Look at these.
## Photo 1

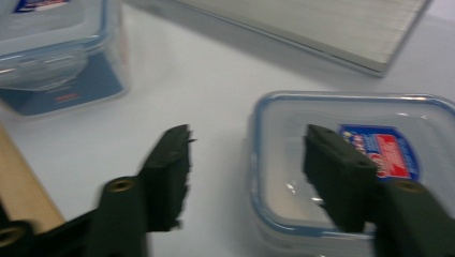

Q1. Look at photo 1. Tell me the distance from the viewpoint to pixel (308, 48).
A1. 25.6 cm

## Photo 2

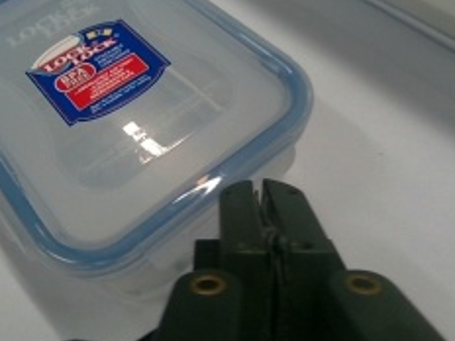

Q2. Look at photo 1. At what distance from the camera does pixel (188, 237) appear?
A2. 15.2 cm

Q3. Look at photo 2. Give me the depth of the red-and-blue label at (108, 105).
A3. 12.6 cm

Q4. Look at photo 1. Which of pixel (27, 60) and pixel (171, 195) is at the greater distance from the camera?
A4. pixel (27, 60)

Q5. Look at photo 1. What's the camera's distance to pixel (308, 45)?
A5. 25.4 cm

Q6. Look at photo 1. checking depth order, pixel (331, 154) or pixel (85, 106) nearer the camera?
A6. pixel (331, 154)

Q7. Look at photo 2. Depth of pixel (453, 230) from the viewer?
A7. 15.4 cm

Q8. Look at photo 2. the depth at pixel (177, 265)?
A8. 14.7 cm

